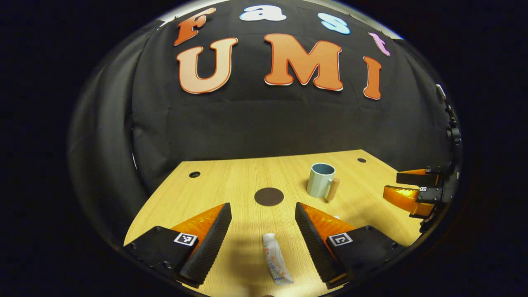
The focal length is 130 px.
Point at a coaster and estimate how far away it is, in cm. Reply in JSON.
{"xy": [269, 196], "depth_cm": 38.4}
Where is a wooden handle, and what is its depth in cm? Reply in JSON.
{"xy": [332, 189], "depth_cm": 30.3}
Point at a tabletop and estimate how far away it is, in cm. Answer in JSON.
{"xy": [231, 186], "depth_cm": 43.7}
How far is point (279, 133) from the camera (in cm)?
59.9
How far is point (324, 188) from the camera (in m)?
0.343
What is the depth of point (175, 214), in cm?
28.0
